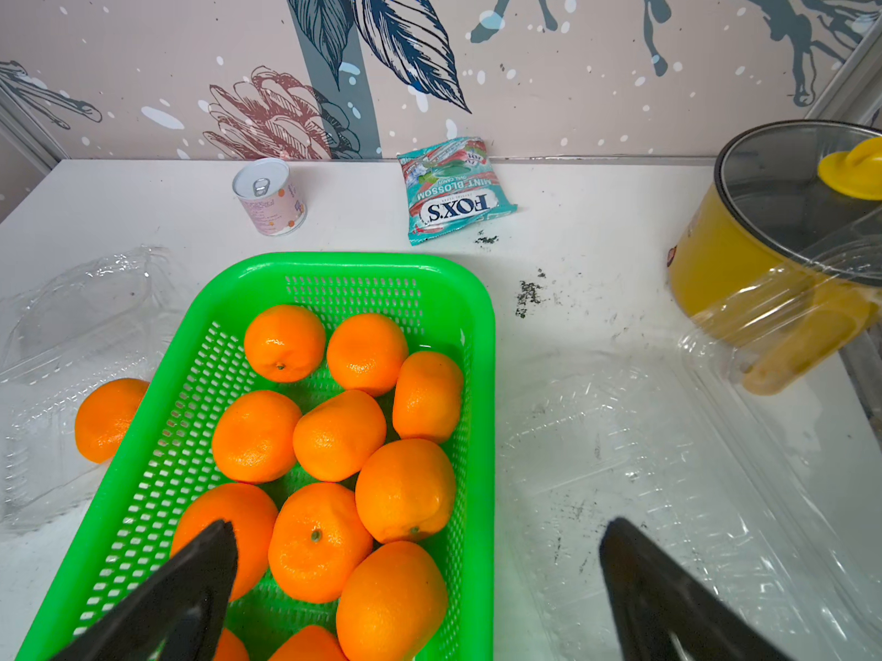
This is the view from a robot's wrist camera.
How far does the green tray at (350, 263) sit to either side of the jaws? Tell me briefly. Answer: It's 6.5 centimeters to the left.
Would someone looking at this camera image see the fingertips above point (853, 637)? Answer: Yes.
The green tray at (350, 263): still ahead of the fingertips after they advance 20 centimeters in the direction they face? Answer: yes
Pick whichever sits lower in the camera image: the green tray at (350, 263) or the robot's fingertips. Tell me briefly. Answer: In the camera image, the robot's fingertips appear lower than the green tray at (350, 263).
